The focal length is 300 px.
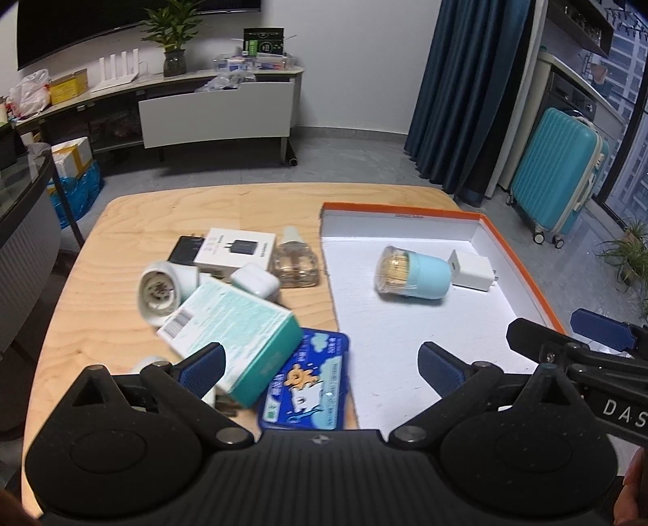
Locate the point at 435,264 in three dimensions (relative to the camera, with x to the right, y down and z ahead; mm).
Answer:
(109, -12, 279)

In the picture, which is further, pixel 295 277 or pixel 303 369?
pixel 295 277

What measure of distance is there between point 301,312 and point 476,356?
0.177 m

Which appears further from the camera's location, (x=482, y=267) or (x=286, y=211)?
(x=286, y=211)

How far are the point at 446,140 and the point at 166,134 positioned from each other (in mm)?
1181

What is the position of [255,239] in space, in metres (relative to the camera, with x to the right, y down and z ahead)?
(-0.069, -0.039, 0.307)

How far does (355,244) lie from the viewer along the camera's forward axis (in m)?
0.355

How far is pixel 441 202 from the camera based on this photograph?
1.547 ft

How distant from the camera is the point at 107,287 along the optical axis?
268 millimetres

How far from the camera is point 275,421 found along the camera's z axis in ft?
0.578

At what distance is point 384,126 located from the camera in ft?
5.191

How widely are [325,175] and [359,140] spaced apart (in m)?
0.542

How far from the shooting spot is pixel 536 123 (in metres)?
1.142

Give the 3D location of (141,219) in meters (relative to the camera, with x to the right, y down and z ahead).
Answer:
(-0.246, -0.079, 0.355)

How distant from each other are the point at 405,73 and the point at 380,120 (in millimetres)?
324

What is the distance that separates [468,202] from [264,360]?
4.514 ft

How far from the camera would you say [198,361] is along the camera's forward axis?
4.30 inches

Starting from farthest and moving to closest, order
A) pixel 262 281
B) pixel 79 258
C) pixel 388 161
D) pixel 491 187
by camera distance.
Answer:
pixel 388 161 → pixel 491 187 → pixel 79 258 → pixel 262 281

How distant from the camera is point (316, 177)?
4.070 ft

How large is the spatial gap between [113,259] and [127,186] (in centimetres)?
105.0

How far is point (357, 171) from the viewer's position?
4.374ft

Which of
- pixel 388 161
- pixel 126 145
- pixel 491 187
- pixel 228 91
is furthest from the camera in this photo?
pixel 388 161

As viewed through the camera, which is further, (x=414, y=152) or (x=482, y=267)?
(x=414, y=152)
